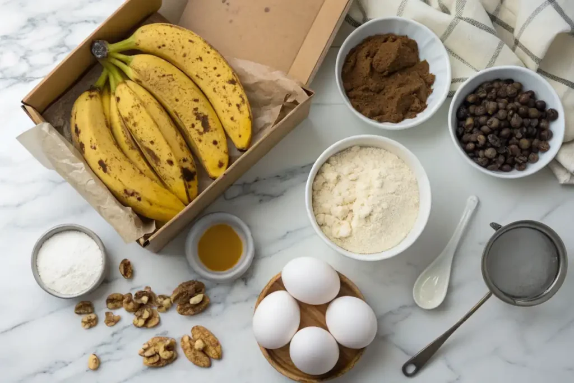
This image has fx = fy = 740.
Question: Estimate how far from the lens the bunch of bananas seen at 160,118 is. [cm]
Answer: 72.5 cm

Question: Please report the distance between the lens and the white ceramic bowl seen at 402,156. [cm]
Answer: 74.5 cm

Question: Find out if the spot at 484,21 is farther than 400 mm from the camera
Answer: Yes

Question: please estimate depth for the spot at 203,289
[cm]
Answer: 77.0 cm

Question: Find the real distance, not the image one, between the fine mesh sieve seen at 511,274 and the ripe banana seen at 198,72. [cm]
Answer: 37.5 cm

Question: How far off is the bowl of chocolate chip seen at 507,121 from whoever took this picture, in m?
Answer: 0.755 m

